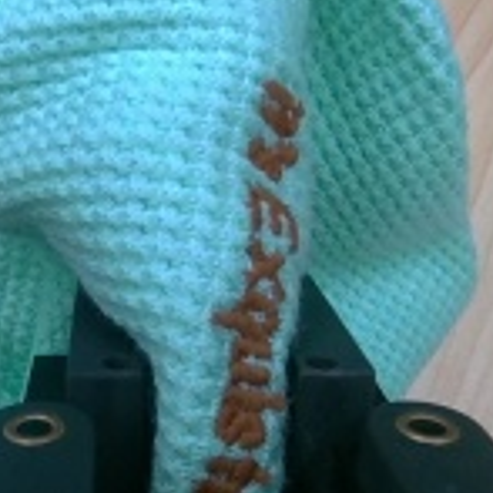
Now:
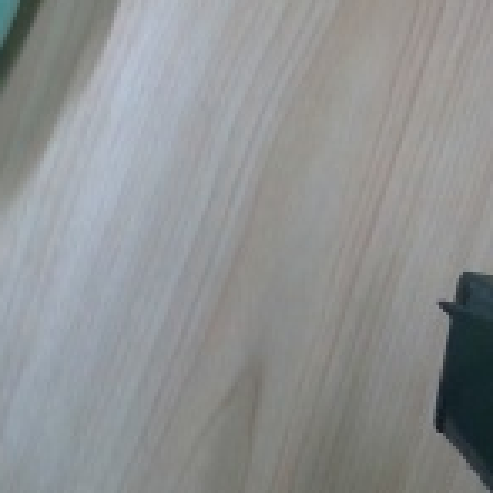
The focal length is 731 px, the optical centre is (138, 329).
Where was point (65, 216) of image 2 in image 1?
out of view
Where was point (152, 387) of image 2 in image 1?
out of view
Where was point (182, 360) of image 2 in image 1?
out of view
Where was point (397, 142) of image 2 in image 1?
out of view
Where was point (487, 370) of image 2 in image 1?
on the gripper
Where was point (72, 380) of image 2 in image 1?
out of view
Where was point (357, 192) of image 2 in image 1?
out of view
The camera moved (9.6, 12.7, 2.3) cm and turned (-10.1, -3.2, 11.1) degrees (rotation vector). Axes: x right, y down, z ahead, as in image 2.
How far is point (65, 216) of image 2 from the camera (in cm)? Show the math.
In image 1: out of view, so can't triangulate
Depth by eye ≈ 17.1 cm
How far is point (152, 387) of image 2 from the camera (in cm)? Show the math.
In image 1: out of view, so can't triangulate
Depth by eye ≈ 15.7 cm
